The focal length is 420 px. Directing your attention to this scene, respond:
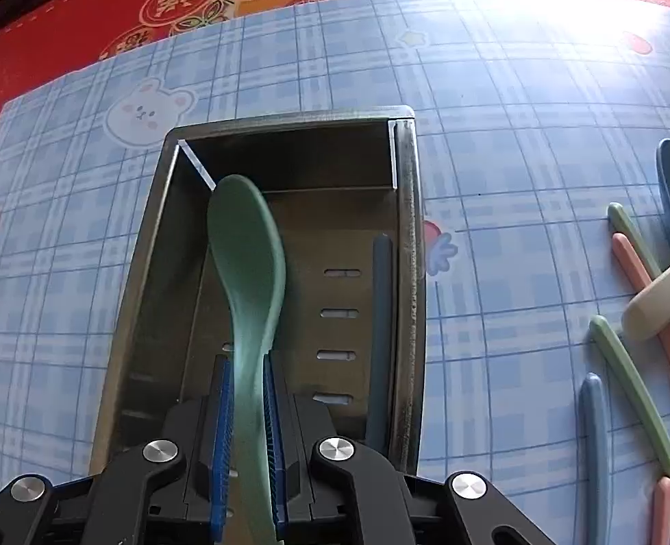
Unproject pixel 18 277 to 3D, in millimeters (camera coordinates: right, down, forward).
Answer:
(-175, 4, 189)

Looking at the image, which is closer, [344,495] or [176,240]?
[344,495]

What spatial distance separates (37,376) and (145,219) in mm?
106

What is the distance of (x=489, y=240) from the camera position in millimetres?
162

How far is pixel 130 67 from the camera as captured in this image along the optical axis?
245mm

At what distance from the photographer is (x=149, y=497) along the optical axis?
6.2 centimetres

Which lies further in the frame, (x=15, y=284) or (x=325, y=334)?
(x=15, y=284)

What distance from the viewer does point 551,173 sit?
0.554 ft

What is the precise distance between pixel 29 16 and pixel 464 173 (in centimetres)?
53.3

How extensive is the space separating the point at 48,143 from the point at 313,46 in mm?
188

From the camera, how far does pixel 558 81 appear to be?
0.189 metres

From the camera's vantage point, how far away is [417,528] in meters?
0.068

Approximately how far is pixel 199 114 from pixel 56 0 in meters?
0.373

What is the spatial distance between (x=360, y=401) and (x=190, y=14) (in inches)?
11.33

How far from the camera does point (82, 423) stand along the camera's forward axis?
0.499 feet

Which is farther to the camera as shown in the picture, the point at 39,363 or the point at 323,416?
the point at 39,363

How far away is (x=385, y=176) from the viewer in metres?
0.167

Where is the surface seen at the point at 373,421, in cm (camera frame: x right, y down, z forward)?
(1.5, 5.1, 14.0)

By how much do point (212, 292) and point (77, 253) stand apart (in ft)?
0.279

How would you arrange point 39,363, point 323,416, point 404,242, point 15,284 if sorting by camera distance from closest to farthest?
point 323,416 < point 404,242 < point 39,363 < point 15,284

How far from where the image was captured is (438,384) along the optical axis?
0.143 metres

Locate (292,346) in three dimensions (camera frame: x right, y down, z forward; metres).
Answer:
(-0.015, 0.027, 0.155)

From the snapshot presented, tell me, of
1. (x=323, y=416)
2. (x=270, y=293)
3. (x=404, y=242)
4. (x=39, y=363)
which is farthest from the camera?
(x=39, y=363)
